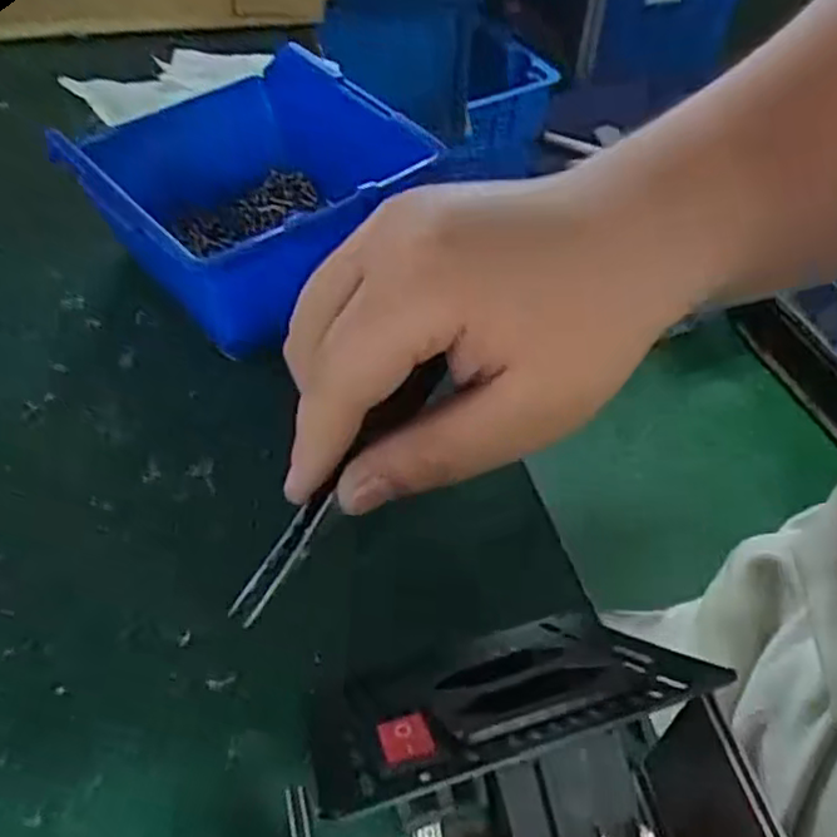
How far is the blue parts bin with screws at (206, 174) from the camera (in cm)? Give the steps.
Endpoints: (50, 130), (267, 345)
Real size ≈ 13.1 cm
Size in pixels = √((267 - 50)² + (345 - 130)²) = 305 px
Focal length ≈ 810 px
Depth = focal length × real size / size in pixels = 810 × 13.1 / 305 = 34.8 cm
